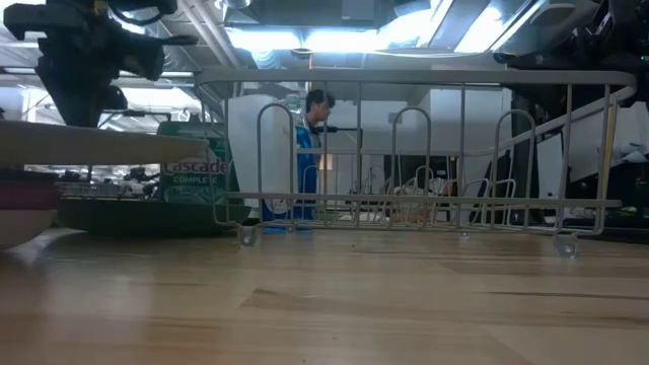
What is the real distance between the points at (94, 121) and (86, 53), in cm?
7.1
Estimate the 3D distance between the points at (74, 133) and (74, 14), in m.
0.121
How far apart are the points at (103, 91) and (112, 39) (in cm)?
5.9
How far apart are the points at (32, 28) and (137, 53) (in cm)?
9.6
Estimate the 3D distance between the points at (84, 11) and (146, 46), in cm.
6.8
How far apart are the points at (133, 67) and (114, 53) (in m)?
0.026
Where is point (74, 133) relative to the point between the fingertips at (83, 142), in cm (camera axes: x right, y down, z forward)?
-0.5, -0.9, -0.7
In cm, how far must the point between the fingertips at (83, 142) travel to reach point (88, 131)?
1.4
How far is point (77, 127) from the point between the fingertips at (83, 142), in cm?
1.7
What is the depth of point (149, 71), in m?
0.397
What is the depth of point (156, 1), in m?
0.380
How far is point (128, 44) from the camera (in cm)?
36.5
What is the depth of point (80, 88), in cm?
35.1
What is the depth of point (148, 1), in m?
0.378
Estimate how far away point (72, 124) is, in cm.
34.7
